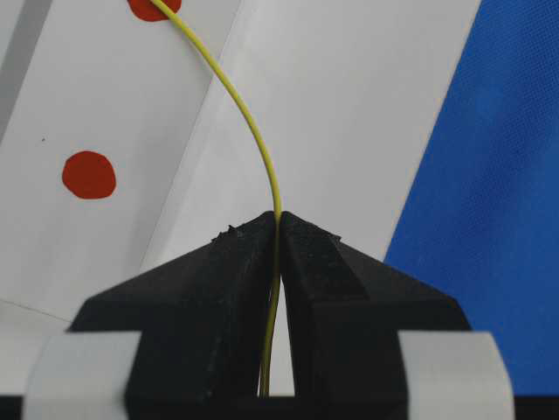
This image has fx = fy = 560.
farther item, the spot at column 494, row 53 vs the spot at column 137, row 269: spot at column 494, row 53
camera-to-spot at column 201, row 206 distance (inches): 8.0
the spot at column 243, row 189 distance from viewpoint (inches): 8.1
